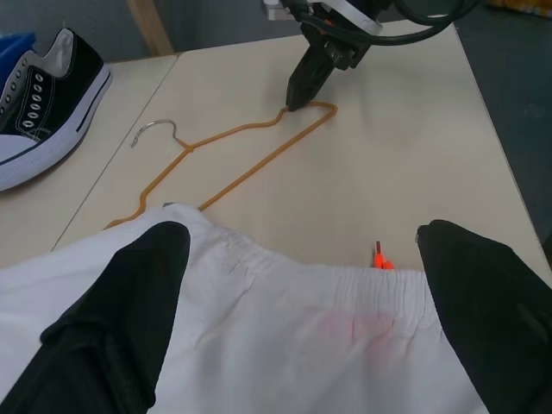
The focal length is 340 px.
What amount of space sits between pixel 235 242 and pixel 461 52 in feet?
1.054

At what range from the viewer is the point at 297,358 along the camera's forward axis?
18.7 centimetres

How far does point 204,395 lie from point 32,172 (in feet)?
0.992

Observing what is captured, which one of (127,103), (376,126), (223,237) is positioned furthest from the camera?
(127,103)

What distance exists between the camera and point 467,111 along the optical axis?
30.1 cm

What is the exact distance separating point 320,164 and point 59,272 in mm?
217

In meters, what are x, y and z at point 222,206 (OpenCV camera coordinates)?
(-0.044, -0.002, 0.283)

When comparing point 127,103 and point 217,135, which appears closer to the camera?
point 217,135

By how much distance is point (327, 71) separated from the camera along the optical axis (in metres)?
0.302

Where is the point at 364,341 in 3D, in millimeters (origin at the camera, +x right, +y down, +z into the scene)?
(48, 73, 186)

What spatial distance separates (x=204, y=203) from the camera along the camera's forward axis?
0.289 metres

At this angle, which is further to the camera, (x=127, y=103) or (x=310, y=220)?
(x=127, y=103)

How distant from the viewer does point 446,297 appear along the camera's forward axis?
0.085 metres

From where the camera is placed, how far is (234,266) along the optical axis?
0.225 m

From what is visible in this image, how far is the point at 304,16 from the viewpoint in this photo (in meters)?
0.243

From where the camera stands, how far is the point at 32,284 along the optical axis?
0.243 metres

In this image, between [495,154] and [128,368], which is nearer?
[128,368]

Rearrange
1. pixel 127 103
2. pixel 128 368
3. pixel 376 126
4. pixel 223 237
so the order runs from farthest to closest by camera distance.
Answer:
1. pixel 127 103
2. pixel 376 126
3. pixel 223 237
4. pixel 128 368

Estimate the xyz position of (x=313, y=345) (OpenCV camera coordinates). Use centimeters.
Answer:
(2.1, 7.6, 19.0)

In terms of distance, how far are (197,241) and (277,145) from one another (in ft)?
0.436

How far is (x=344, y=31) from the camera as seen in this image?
0.814 ft

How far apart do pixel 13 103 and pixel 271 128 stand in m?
0.292

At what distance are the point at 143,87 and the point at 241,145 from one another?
22.1cm
